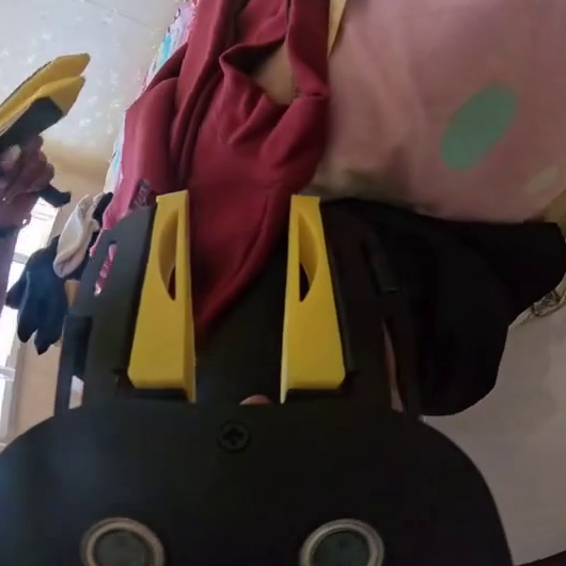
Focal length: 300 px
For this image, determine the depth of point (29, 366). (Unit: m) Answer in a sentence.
Point (29, 366) is at a depth of 1.57 m.
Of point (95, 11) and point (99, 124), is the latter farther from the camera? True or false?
true
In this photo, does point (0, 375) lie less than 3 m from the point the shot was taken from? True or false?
true
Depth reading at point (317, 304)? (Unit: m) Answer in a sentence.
Measured from the camera, point (317, 304) is 0.08 m away.
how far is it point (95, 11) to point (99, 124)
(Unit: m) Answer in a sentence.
The actual distance between point (95, 11) and point (99, 124) is close to 0.94 m.
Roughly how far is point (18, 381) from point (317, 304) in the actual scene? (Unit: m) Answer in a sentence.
distance from point (18, 381) to point (317, 304) is roughly 2.35 m
